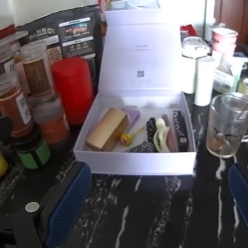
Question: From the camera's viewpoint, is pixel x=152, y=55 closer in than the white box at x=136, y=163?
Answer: No

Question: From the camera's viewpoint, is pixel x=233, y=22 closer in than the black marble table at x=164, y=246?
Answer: No

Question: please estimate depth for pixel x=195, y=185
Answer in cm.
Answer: 34.7

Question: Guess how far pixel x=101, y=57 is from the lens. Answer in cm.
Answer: 56.8

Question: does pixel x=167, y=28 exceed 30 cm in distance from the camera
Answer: Yes

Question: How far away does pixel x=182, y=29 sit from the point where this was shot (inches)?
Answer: 35.3

